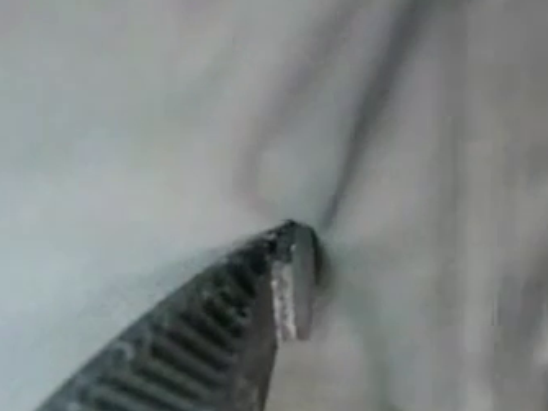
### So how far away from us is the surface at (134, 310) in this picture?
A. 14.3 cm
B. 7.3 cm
A

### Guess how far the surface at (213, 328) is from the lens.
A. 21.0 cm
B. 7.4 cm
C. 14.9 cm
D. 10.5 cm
D

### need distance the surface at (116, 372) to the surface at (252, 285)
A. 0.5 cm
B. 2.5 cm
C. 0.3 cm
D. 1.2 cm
B

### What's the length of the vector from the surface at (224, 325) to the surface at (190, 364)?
0.8 cm

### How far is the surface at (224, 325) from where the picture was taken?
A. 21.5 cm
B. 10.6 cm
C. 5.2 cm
B

